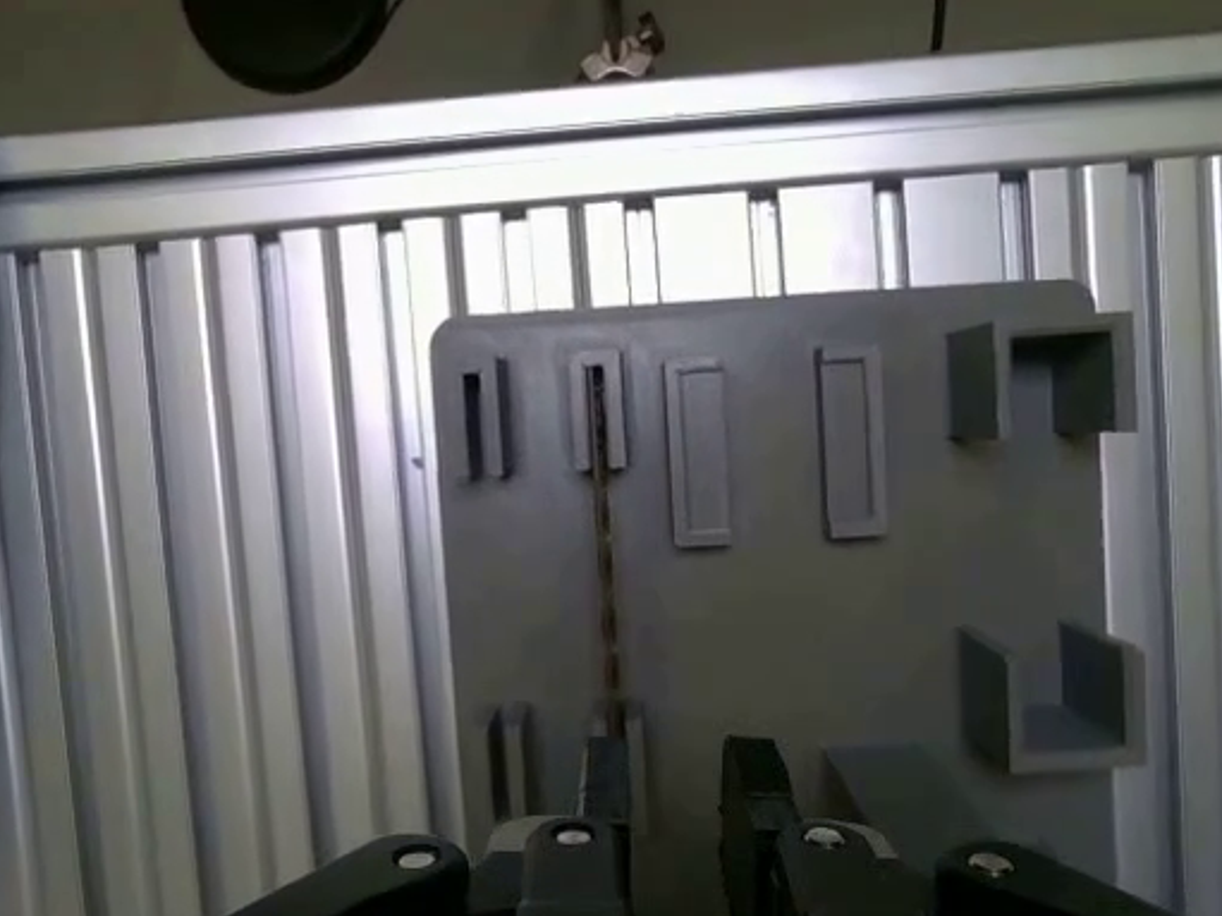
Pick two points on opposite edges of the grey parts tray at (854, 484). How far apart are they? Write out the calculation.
True size ≈ 20.6 cm
Edge pixels: (453, 652), (1104, 610)
Apparent size = √((1104 − 453)² + (652 − 610)²) = 652 px
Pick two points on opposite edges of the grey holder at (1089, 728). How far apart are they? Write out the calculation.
True size ≈ 4.9 cm
Edge pixels: (963, 702), (1142, 694)
Apparent size = √((1142 − 963)² + (702 − 694)²) = 179 px
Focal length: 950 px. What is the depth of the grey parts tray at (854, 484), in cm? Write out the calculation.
Depth = focal length × true size / apparent size = 950 × 20.6 / 652 = 30.0 cm
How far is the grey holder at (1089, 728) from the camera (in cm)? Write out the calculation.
Depth = focal length × true size / apparent size = 950 × 4.9 / 179 = 26.0 cm
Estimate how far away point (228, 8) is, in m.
1.06
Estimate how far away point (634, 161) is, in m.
0.30
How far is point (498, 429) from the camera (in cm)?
27.6
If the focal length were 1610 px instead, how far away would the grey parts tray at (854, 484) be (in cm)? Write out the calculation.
Depth = focal length × true size / apparent size = 1610 × 20.6 / 652 = 50.9 cm
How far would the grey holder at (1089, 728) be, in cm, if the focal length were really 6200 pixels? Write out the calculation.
Depth = focal length × true size / apparent size = 6200 × 4.9 / 179 = 169.7 cm
